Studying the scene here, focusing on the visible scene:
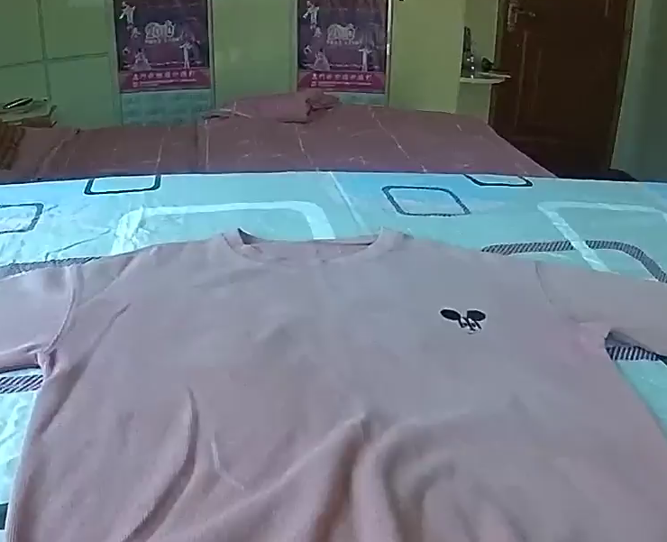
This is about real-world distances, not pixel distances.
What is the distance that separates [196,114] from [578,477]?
8.539 feet

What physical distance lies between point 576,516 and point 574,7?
11.697 ft

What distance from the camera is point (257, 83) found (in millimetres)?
2800

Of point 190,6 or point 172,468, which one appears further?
point 190,6

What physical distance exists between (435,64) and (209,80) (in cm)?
99.1

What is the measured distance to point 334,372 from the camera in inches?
21.19

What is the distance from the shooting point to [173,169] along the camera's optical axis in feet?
6.121

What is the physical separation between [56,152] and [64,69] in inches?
31.04

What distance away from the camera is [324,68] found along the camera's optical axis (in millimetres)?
2828

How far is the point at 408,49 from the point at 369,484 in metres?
2.714

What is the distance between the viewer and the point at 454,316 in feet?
2.083

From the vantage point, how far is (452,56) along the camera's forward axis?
9.555 feet

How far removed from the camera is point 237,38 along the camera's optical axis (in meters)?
2.708

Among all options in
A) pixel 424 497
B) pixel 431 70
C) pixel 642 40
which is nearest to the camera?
pixel 424 497

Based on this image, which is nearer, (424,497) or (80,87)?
(424,497)

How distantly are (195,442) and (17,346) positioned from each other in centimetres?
20.2

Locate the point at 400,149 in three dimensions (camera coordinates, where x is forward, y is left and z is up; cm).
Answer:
(195.0, -20.2, 36.0)

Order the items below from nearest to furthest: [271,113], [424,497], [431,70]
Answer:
[424,497] → [271,113] → [431,70]

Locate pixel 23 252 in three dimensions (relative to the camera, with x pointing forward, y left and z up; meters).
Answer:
(0.712, 0.349, 0.032)

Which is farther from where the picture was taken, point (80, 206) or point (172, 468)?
point (80, 206)

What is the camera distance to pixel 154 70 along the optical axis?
8.845 feet

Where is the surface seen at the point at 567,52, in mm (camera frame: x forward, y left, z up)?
(3450, -1317, 1250)

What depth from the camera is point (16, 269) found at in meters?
0.677
